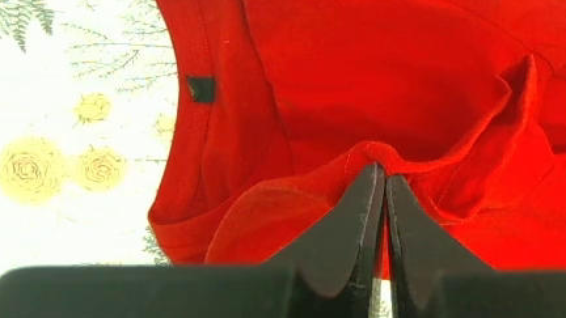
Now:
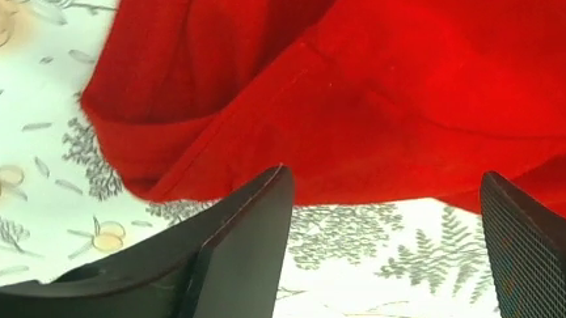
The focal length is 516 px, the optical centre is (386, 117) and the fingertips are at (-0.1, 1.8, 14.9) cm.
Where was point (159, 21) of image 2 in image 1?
[188, 164]
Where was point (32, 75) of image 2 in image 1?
[127, 201]
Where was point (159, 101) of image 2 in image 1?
[190, 210]
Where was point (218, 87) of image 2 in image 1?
[219, 198]
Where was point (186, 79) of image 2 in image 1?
[202, 195]
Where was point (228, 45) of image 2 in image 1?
[222, 174]
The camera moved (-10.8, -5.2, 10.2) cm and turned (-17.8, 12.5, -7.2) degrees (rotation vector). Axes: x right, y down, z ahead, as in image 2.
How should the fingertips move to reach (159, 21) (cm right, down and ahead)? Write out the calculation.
Same point in image 1: (188, 164)
Lens distortion: small
With the camera's turn undone = (188, 164) rotated by (17.8, -12.5, 7.2) degrees = (41, -40)
Shift in x = 41 − 159 = -118 px
Pixels from centre = 41 − 386 = -345 px
Depth = (focal length × move right − pixels from centre × move ahead) / shift = (516 × (-10.8) − (-345) × 10.2) / (-118) = (-5572.8 − (-3519)) / (-118) = -2053.8 / (-118) = 17.4 cm
Right of the camera = (x − centre x) × depth / focal length = (159 − 386) × 17.4 / 516 = -7.7 cm
Down from the camera = (y − centre y) × depth / focal length = (21 − 117) × 17.4 / 516 = -3.2 cm
From the fingertips = (right, down, depth) − fingertips = (-7.7, -3.2, 17.4) − (-0.1, 1.8, 14.9) = (-7.6, -5.0, 2.5) cm
If I closed now, would that point be between the fingertips? no
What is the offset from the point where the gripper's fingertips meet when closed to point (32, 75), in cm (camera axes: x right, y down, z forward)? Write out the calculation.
Same point in image 1: (127, 201)
Lens distortion: small
With the camera's turn undone = (127, 201) rotated by (17.8, -12.5, 7.2) degrees = (-37, -7)
Shift in y = -7 − 75 = -82 px
Pixels from centre = -7 − 117 = -124 px
Depth = (focal length × move down − pixels from centre × move ahead) / shift = (516 × (-5.2) − (-124) × 10.2) / (-82) = (-2683.2 − (-1264.8)) / (-82) = -1418.4 / (-82) = 17.3 cm
Right of the camera ≈ -12.1 cm
Down from the camera ≈ -1.4 cm
From the fingertips = (right, down, depth) − fingertips = (-12.1, -1.4, 17.3) − (-0.1, 1.8, 14.9) = (-12.0, -3.2, 2.4) cm
If I closed now, would that point be between the fingertips? no
